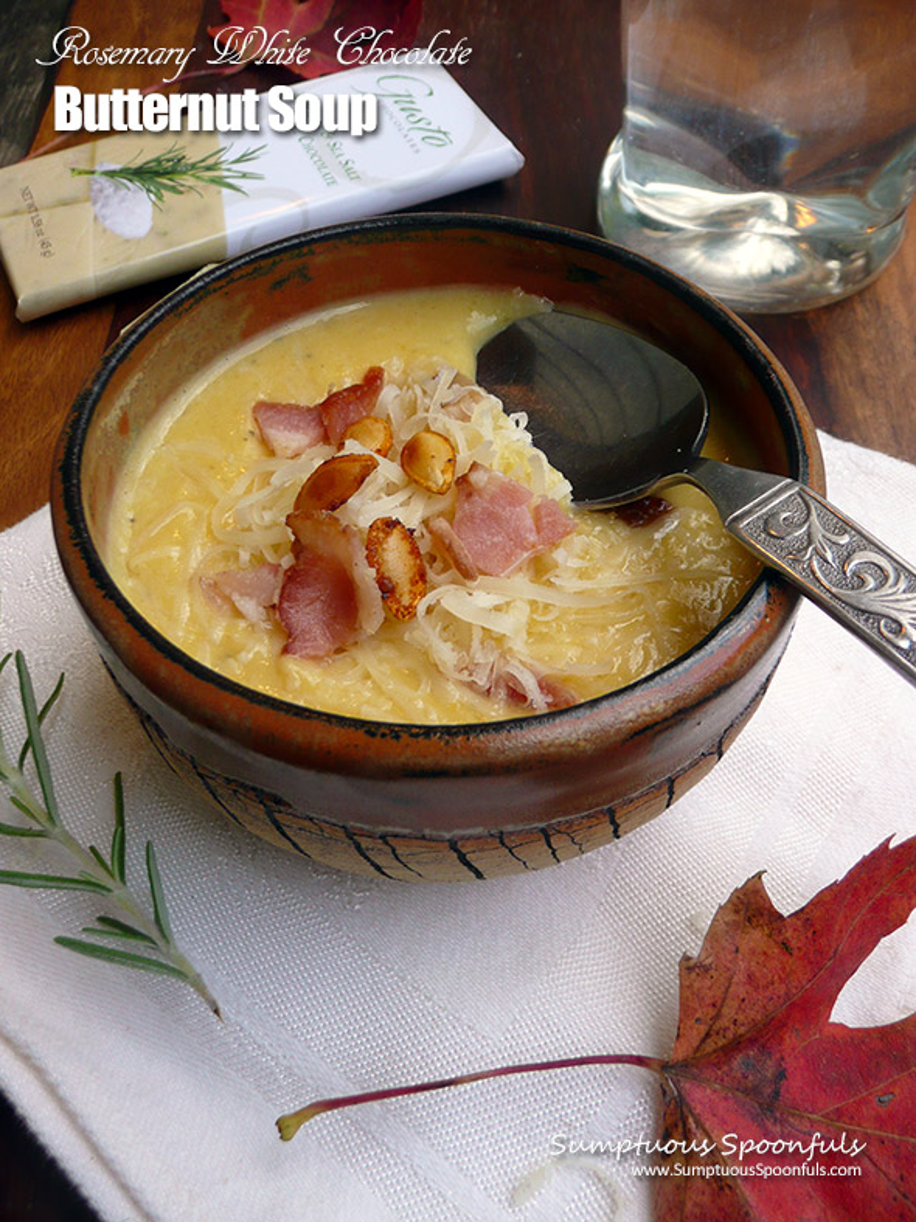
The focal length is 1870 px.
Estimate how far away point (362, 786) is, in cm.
30.5
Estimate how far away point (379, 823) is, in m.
0.315
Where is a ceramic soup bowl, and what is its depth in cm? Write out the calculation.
Pixel: (426, 767)
Edges: (221, 264), (600, 842)
Apparent span = √((600 - 221)² + (842 - 264)²) = 691 px
Physical span ≈ 12.0 cm
Depth = focal length × physical span / apparent span = 1870 × 12.0 / 691 = 32.5 cm
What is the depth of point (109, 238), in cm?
48.3
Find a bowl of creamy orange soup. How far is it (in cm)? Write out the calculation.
Pixel: (413, 551)
Edges: (78, 409), (755, 694)
Apparent span = √((755 - 78)² + (694 - 409)²) = 735 px
Physical span ≈ 13.9 cm
Depth = focal length × physical span / apparent span = 1870 × 13.9 / 735 = 35.4 cm
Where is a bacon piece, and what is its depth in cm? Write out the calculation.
Pixel: (329, 586)
Edges: (323, 511), (333, 651)
Apparent span = √((333 - 323)² + (651 - 511)²) = 140 px
Physical span ≈ 2.6 cm
Depth = focal length × physical span / apparent span = 1870 × 2.6 / 140 = 34.7 cm
